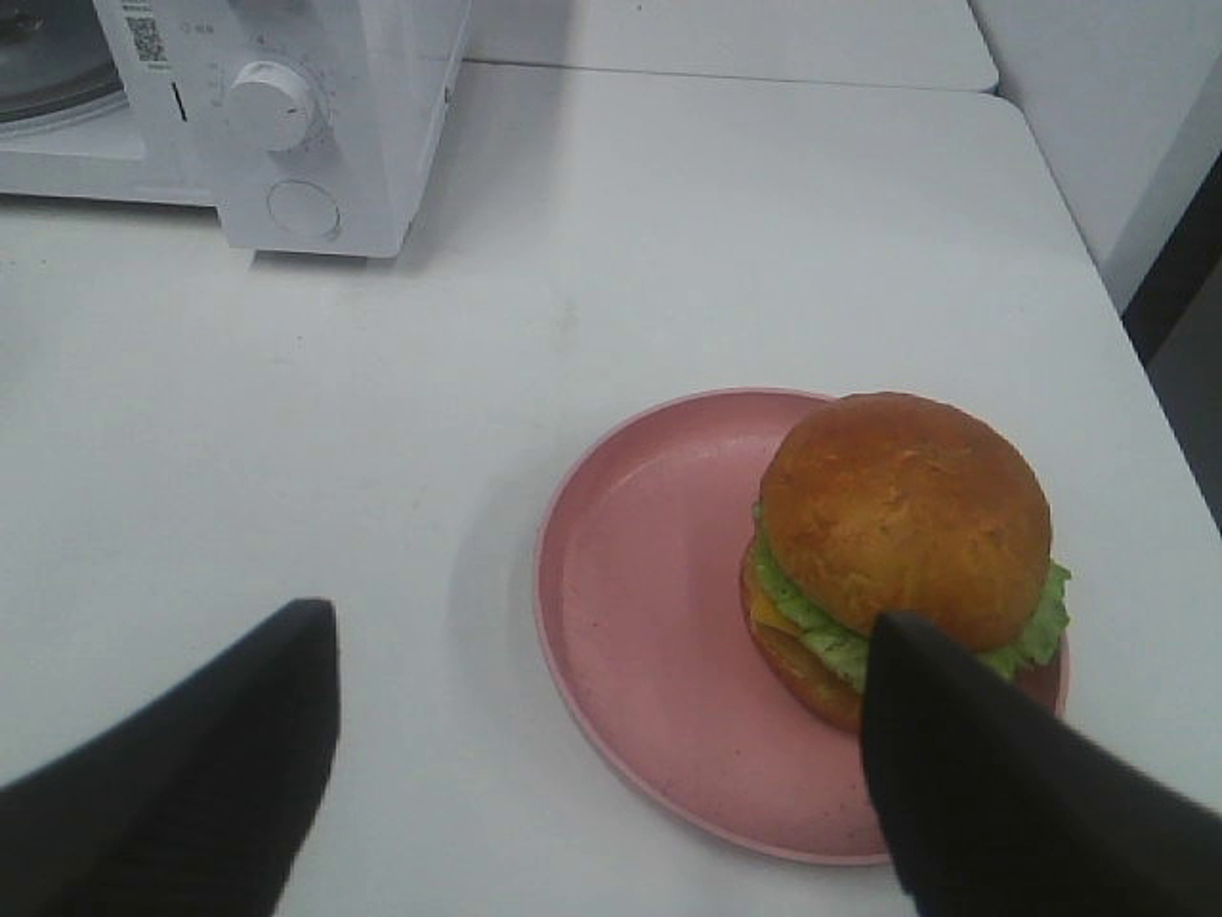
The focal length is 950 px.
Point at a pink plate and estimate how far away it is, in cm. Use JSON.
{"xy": [642, 591], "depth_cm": 39.8}
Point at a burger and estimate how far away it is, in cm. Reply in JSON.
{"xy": [900, 547], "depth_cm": 31.5}
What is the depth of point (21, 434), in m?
0.442
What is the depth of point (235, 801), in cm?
8.5
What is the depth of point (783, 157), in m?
0.615
